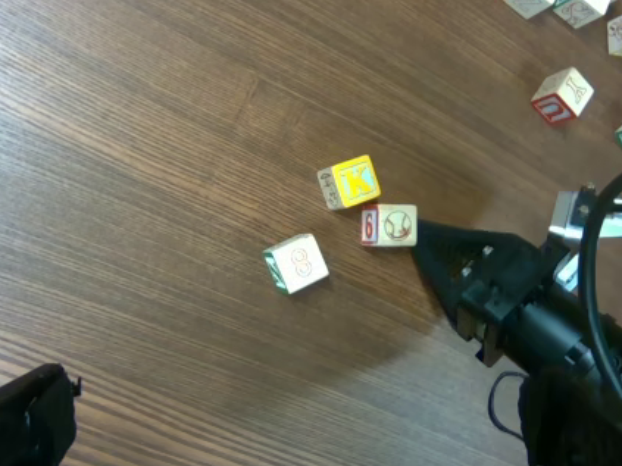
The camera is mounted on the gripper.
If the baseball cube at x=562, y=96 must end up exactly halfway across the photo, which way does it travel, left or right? Left.
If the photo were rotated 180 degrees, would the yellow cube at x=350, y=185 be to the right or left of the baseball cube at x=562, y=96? Right.
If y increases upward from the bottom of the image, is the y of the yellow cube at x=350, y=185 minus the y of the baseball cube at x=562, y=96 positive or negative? Negative.
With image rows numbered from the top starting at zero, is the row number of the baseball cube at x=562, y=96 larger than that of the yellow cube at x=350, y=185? No.
